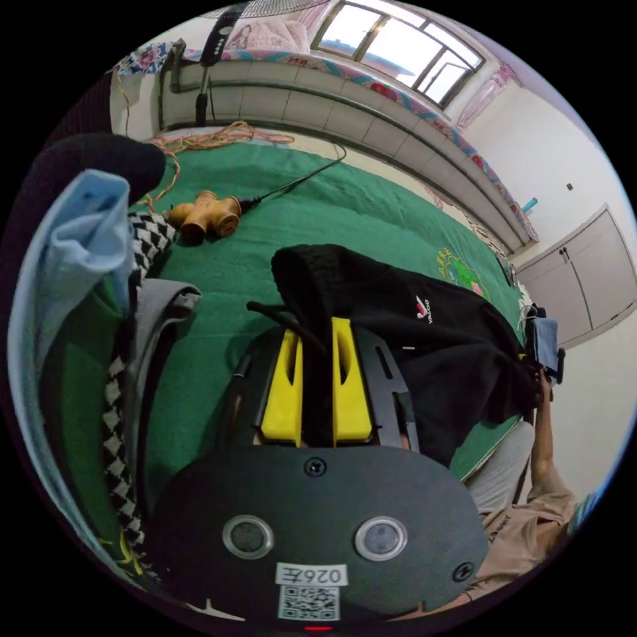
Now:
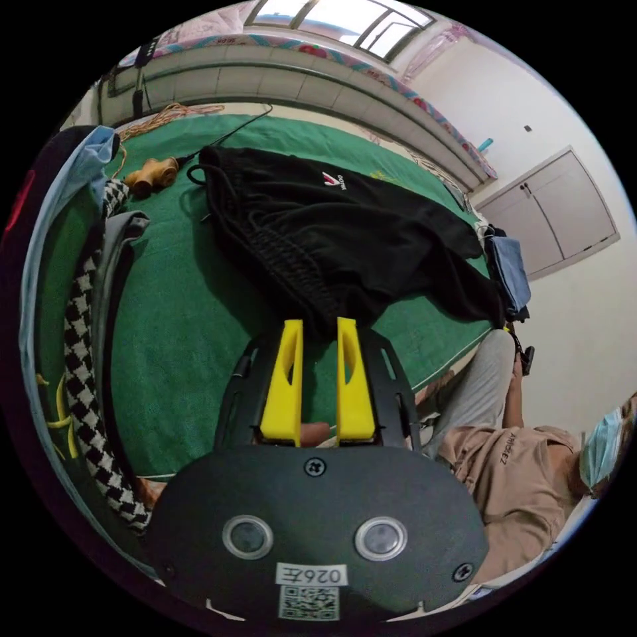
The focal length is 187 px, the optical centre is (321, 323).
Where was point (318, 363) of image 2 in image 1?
hidden
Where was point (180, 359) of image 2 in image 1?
hidden
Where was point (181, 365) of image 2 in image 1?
hidden
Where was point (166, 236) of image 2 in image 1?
[220, 316]
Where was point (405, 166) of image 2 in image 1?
[466, 238]
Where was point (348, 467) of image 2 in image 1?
on the gripper
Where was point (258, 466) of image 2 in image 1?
on the gripper
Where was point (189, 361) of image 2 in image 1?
hidden
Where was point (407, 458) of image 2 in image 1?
on the gripper
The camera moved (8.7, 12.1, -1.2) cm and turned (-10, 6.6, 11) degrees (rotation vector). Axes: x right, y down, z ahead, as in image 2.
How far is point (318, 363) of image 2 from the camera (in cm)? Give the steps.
Match in image 1: hidden, so can't triangulate
Estimated depth ~ 26.4 cm
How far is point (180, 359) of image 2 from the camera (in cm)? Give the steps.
Match in image 1: hidden, so can't triangulate
Estimated depth ~ 19.5 cm
